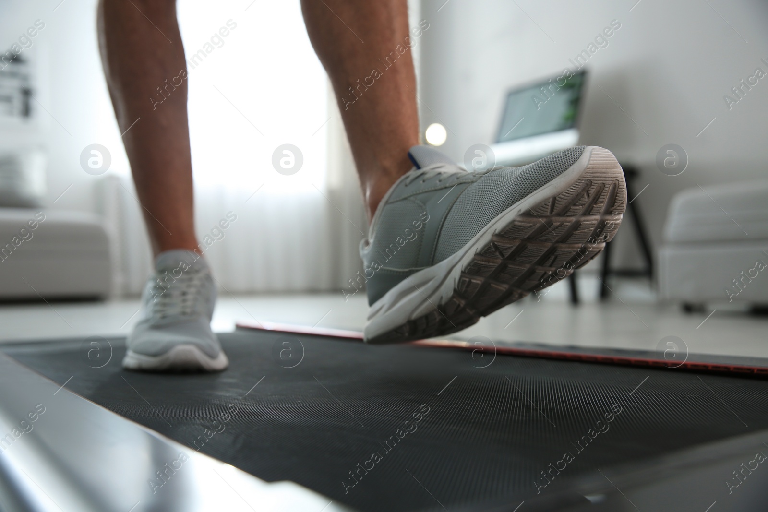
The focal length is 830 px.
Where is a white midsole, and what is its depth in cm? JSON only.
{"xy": [451, 268], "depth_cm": 75.0}
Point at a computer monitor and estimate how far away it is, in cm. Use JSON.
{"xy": [540, 119], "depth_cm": 286.3}
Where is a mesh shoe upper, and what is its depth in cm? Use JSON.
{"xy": [443, 212], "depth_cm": 77.8}
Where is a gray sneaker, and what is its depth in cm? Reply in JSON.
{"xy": [482, 238], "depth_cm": 72.1}
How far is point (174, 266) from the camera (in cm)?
93.9
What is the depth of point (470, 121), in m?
3.689
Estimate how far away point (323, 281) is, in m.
3.864
